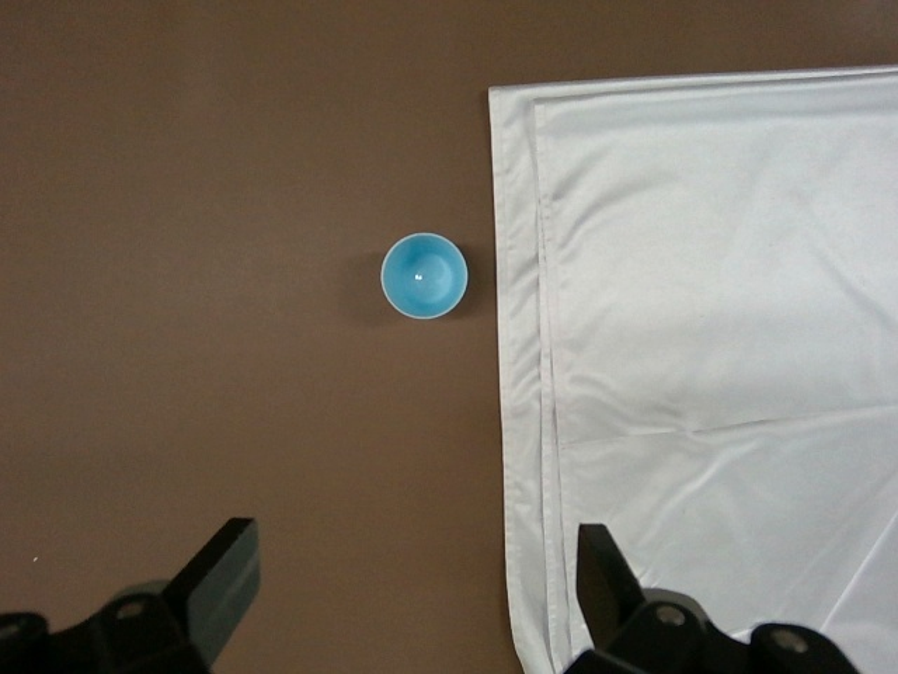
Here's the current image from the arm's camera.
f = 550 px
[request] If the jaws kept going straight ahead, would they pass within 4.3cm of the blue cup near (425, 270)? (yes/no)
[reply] No.
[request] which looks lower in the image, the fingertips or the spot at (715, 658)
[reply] The spot at (715, 658).
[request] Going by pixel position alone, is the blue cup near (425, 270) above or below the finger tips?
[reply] Above.
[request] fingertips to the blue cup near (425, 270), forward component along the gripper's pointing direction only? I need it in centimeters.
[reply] Around 40.7cm.
